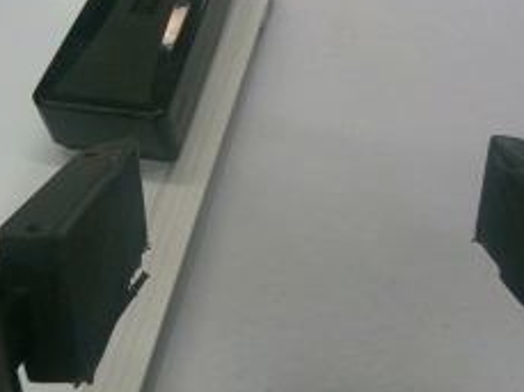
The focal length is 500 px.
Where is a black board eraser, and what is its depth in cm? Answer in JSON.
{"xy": [120, 88], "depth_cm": 17.5}
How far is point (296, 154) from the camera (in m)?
0.206
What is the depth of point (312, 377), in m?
0.156
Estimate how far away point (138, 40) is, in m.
0.189
